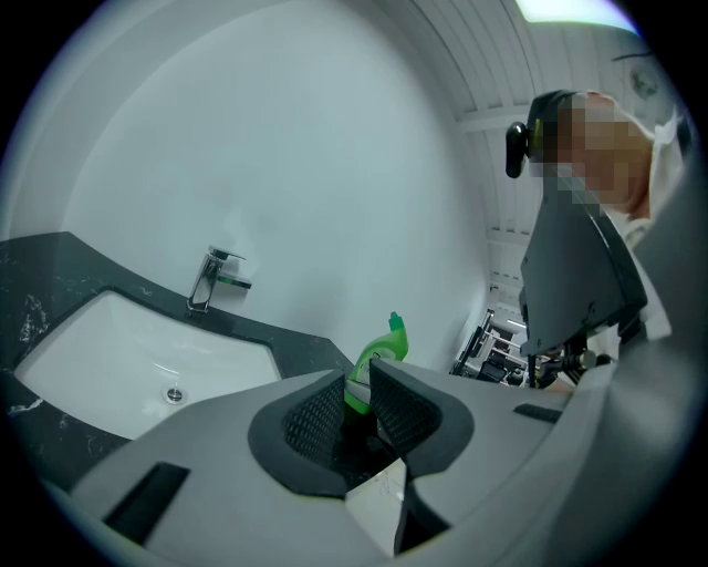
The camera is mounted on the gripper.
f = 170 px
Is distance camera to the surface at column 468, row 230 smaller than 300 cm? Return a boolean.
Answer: True
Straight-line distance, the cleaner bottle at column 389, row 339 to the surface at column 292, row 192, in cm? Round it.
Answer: Approx. 50 cm
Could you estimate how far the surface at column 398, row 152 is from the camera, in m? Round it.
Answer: Approx. 0.68 m
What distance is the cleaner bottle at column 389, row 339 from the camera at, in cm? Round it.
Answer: Approx. 34 cm
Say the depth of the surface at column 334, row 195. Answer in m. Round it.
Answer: Approx. 0.55 m
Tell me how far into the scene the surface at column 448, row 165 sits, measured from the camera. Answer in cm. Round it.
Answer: Approx. 99 cm
